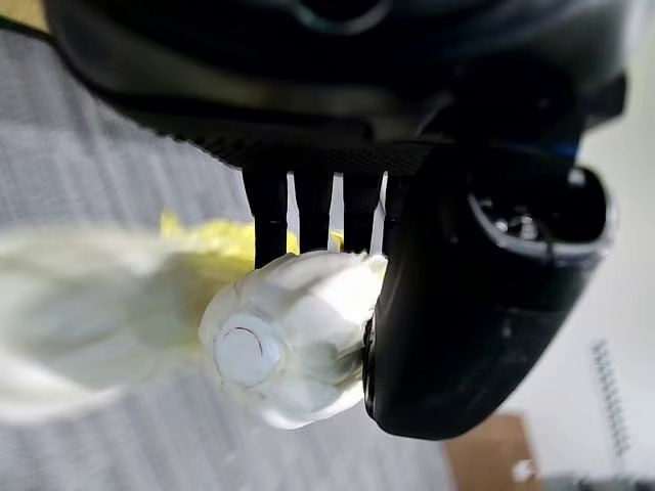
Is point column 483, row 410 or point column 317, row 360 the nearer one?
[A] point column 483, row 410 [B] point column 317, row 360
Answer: [A]
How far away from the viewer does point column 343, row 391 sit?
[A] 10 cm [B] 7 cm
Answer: [A]
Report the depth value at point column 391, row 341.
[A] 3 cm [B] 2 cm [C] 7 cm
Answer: [C]
